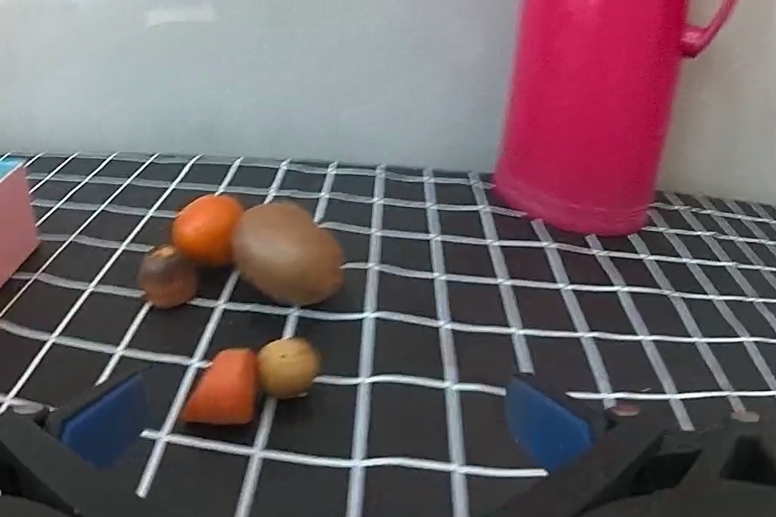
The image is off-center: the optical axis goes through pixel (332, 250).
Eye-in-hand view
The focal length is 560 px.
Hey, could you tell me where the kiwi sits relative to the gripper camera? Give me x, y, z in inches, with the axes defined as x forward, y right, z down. (10.6, -0.7, 0.1)
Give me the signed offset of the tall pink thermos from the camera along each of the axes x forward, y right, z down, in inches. (12.1, 7.6, -6.2)
